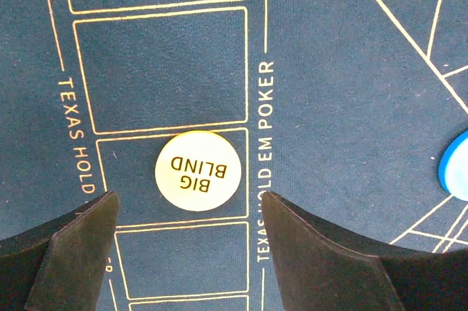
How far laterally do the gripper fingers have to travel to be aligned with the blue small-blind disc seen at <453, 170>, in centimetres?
From here, 15.9 centimetres to the right.
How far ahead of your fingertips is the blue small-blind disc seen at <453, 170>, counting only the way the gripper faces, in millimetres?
About 21 millimetres, forward only.
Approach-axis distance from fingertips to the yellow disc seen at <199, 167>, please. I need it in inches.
Looks like 0.8 inches.
